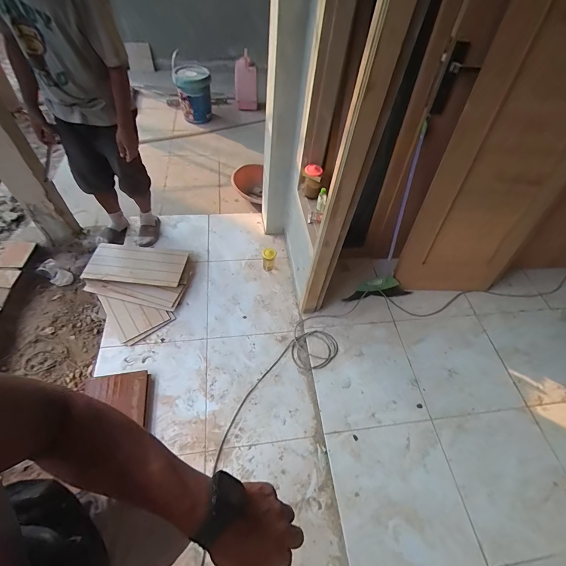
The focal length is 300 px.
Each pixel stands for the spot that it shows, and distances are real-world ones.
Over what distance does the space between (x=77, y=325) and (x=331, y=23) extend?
67.10 inches

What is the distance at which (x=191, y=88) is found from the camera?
2.42 m

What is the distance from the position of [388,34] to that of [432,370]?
1375 millimetres

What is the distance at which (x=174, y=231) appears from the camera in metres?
1.81

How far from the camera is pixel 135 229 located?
6.029ft

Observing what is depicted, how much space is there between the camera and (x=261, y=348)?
4.920 feet

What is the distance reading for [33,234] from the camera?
173.8 centimetres

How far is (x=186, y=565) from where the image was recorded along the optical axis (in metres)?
1.01

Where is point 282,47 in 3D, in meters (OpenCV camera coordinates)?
(-0.003, -0.920, 1.181)

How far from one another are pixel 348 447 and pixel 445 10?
1.68m

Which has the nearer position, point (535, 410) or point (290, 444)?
point (290, 444)

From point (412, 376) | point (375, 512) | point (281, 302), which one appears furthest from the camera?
point (281, 302)

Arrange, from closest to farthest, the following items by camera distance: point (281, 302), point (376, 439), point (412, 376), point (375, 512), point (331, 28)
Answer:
point (331, 28) → point (375, 512) → point (376, 439) → point (412, 376) → point (281, 302)

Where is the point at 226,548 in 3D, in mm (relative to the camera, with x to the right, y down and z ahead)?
(-62, 293, 333)

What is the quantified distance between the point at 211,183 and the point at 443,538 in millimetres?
2265

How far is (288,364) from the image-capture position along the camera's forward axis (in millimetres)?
1441

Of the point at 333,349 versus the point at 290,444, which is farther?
the point at 333,349

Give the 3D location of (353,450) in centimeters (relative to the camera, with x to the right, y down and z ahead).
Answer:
(29.4, 69.9, 125.9)

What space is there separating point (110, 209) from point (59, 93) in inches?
29.52

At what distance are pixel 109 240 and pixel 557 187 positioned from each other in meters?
2.21

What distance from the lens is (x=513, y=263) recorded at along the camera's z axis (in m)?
1.77

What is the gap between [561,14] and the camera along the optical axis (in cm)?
92.7

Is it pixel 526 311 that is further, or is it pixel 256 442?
pixel 526 311
